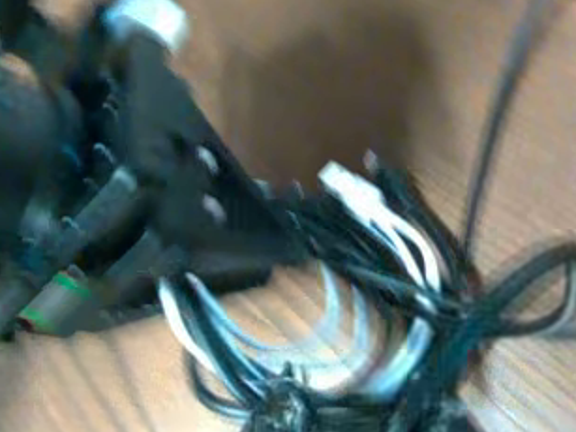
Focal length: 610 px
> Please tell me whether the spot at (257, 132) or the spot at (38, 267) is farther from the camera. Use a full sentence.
Depth comparison of the spot at (257, 132) and the spot at (38, 267): the farther is the spot at (257, 132).
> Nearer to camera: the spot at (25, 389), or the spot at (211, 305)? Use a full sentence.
Comparing the spot at (25, 389) and the spot at (211, 305), the smaller distance from the camera belongs to the spot at (211, 305).
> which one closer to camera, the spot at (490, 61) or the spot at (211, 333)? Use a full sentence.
The spot at (490, 61) and the spot at (211, 333) differ in depth, and the closer of them is the spot at (211, 333).
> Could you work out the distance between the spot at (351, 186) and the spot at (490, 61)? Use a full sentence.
The actual distance between the spot at (351, 186) and the spot at (490, 61) is close to 8.6 cm.
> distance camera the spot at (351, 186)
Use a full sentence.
The camera is separated from the spot at (351, 186) by 26.2 cm.
